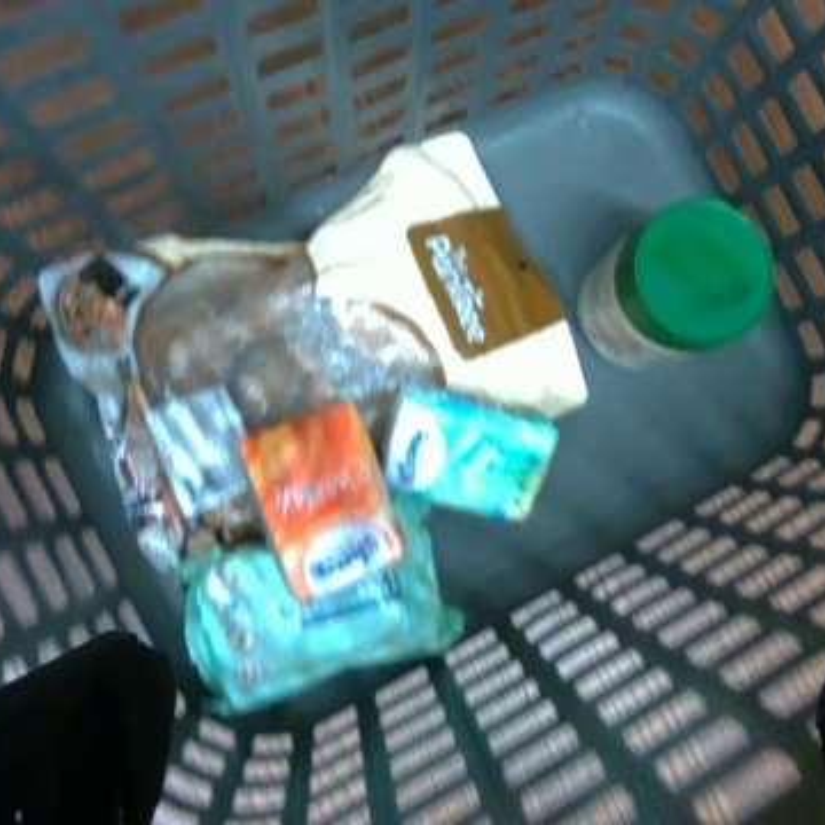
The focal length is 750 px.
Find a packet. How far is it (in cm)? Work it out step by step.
Location: (310, 459)
Opposite edges: (296, 419), (351, 582)
Apparent size = √((351 − 296)² + (582 − 419)²) = 172 px
Real size ≈ 7.4 cm
Depth = focal length × real size ÷ apparent size = 750 × 7.4 ÷ 172 = 32.3 cm
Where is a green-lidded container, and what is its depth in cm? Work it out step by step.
Location: (681, 283)
Opposite edges: (599, 350), (760, 229)
Apparent size = √((760 − 599)² + (350 − 229)²) = 201 px
Real size ≈ 9.4 cm
Depth = focal length × real size ÷ apparent size = 750 × 9.4 ÷ 201 = 35.1 cm
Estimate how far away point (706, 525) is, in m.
0.355
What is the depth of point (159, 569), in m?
0.348
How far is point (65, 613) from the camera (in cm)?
28.2
